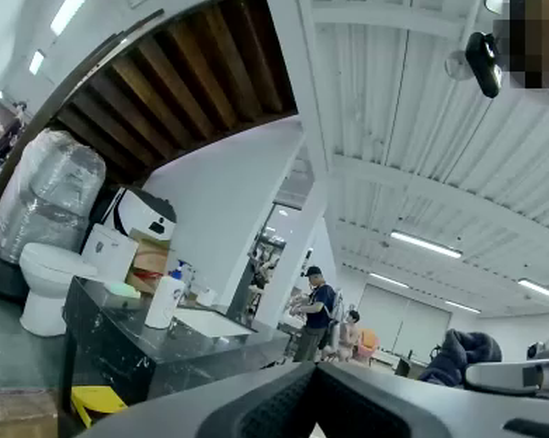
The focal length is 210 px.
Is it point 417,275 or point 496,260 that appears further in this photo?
point 417,275

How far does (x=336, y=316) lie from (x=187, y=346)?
2.301 metres

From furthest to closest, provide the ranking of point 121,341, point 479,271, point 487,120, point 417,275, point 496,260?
point 417,275 > point 479,271 > point 496,260 > point 487,120 > point 121,341

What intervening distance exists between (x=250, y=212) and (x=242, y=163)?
1.953ft

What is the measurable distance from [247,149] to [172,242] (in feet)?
3.944

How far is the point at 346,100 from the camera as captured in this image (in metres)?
1.874

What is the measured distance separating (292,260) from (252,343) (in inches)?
70.11

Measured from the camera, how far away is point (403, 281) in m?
4.323

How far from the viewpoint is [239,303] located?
231.8 centimetres

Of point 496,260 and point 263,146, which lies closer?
point 263,146

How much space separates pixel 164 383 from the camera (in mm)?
344

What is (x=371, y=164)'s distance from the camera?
94.72 inches

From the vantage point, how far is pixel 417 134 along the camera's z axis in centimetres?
175.3

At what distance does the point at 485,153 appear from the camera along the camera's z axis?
1418 millimetres

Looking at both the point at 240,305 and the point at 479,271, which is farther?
the point at 479,271

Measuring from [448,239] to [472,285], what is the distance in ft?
6.380

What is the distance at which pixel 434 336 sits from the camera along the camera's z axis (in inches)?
149.73

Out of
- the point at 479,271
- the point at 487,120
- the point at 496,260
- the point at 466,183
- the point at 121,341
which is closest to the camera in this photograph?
the point at 121,341

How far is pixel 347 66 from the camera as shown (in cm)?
157.4

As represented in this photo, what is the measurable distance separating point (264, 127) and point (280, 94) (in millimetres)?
437

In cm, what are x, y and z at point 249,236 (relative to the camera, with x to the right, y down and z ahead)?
(-21.7, 14.7, 182.4)

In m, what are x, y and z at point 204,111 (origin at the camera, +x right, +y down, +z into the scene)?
(-0.726, -1.099, 2.121)

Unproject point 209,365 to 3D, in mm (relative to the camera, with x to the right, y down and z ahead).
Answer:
(-189, 383, 485)
